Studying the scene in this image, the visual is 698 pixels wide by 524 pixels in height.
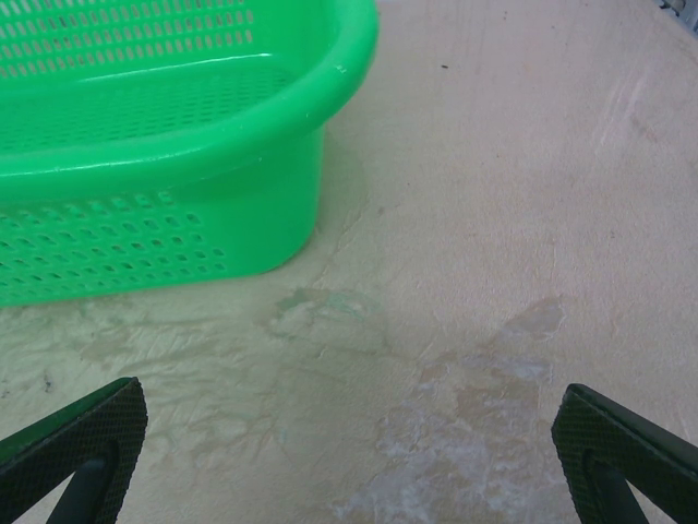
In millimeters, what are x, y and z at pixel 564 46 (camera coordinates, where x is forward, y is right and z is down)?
(297, 152, -149)

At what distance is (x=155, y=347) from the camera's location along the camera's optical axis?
179 mm

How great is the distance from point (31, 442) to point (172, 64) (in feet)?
1.013

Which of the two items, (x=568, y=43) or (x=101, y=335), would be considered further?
(x=568, y=43)

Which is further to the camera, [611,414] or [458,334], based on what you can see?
[458,334]

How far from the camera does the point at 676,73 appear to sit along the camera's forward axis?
0.263 m

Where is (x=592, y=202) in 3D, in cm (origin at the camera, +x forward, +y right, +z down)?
(20.5, 11.8, -2.7)

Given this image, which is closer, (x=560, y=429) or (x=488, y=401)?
(x=560, y=429)

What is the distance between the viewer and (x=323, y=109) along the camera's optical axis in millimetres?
113

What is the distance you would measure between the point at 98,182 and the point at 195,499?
0.347 ft

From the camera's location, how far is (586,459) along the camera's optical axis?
86mm

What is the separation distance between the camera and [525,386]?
0.504ft

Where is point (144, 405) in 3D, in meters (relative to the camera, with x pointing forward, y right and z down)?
(0.097, -0.046, 0.033)

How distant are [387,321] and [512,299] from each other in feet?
0.171

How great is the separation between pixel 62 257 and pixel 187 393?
69 millimetres

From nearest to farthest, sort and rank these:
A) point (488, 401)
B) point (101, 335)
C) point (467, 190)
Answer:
point (488, 401) → point (101, 335) → point (467, 190)

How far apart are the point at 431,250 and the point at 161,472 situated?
0.138m

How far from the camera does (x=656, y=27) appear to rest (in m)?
0.301

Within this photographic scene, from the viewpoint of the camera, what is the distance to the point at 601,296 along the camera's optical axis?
0.173 m

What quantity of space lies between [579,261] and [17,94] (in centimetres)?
38.8

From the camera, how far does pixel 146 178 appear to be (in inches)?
4.13

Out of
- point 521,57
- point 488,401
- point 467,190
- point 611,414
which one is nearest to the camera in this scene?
point 611,414

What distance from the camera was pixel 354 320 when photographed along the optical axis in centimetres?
17.8
